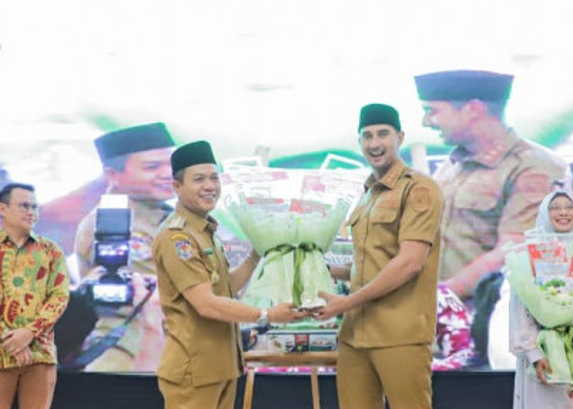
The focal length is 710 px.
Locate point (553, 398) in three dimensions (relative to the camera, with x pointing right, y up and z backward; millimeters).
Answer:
(1177, -853, -3015)

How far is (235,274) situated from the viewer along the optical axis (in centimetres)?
296

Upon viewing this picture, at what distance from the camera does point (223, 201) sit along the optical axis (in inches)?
119

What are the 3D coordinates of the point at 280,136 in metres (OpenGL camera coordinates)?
(-0.04, 0.50, -5.36)

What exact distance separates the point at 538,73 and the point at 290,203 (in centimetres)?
323

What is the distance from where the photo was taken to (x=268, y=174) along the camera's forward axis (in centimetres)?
294

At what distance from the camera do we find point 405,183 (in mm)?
2764

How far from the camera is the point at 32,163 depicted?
5.46 meters

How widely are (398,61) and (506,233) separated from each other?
4.94ft

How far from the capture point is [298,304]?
2.66 meters

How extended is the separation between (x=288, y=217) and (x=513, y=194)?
284 cm

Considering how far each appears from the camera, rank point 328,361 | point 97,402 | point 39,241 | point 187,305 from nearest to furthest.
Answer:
1. point 187,305
2. point 328,361
3. point 39,241
4. point 97,402

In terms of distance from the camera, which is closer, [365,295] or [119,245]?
[365,295]

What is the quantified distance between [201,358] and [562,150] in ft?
12.1

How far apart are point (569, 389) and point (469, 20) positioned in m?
3.26

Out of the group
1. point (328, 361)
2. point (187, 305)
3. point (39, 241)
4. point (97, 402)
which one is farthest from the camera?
point (97, 402)

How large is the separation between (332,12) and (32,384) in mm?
3402

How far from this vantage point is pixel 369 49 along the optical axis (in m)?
5.41

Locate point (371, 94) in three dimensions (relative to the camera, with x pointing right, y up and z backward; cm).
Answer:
(64, 81, -535)

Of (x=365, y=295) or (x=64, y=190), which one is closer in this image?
(x=365, y=295)

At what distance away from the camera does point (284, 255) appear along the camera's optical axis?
110 inches

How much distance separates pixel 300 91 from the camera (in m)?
5.40

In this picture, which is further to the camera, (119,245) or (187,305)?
(119,245)
